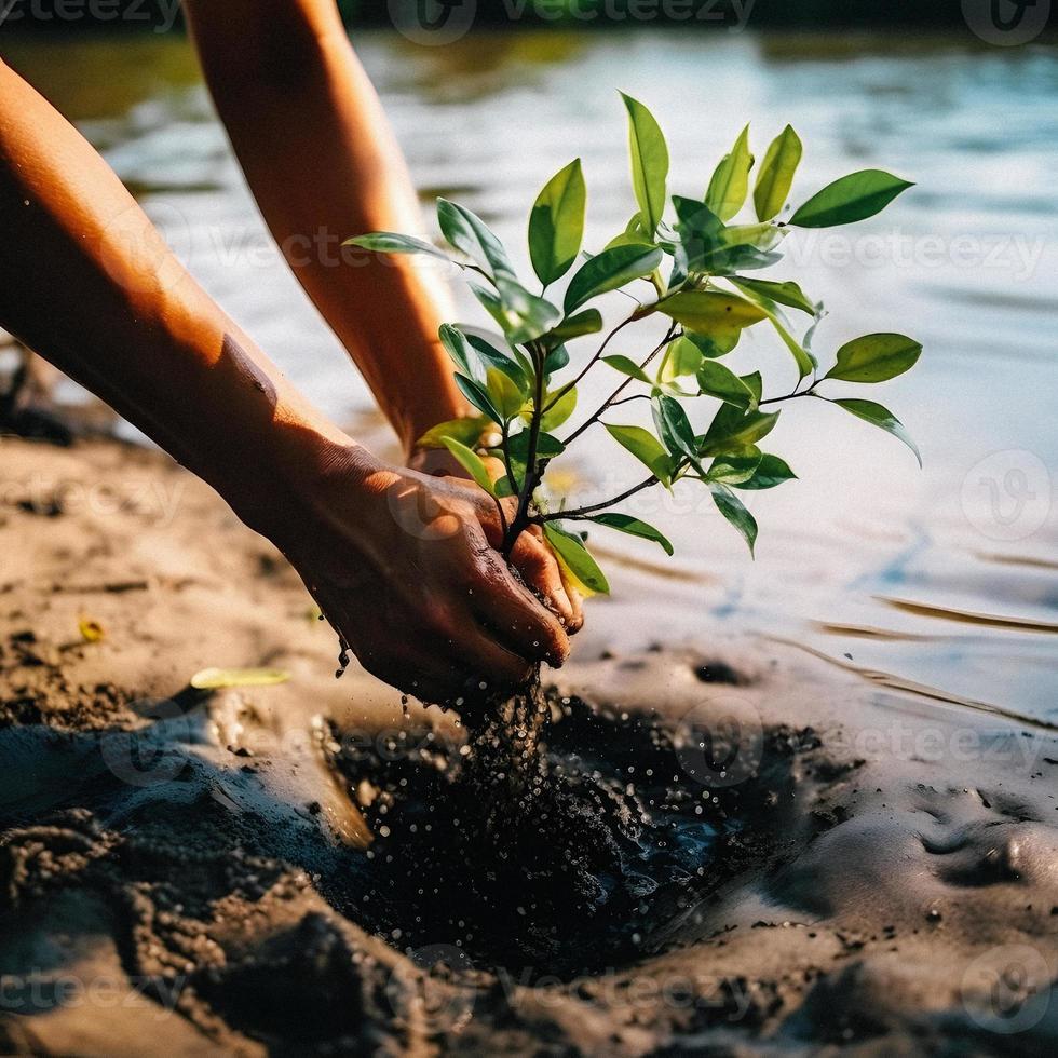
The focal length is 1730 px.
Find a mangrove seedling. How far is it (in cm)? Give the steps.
Pixel: (676, 354)
Endpoints: (425, 445), (909, 186)
Span in pixels = √((909 − 425)² + (445 − 186)²) = 549 px
Actual span ≈ 28.6 cm
Depth = focal length × actual span ÷ span in pixels = 1730 × 28.6 ÷ 549 = 90.1 cm
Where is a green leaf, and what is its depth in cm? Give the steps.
Pixel: (647, 162)
Endpoints: (637, 99), (653, 233)
Span in pixels = √((653 − 637)² + (233 − 99)²) = 135 px
Actual span ≈ 6.8 cm
Depth = focal length × actual span ÷ span in pixels = 1730 × 6.8 ÷ 135 = 87.1 cm
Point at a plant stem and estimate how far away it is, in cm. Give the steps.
Pixel: (530, 458)
Endpoints: (509, 557), (543, 352)
Span in pixels = √((543 − 509)² + (557 − 352)²) = 208 px
Actual span ≈ 11.4 cm
Depth = focal length × actual span ÷ span in pixels = 1730 × 11.4 ÷ 208 = 94.8 cm
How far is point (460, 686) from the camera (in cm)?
97.8
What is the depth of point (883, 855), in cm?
97.1
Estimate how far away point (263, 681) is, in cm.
118.8
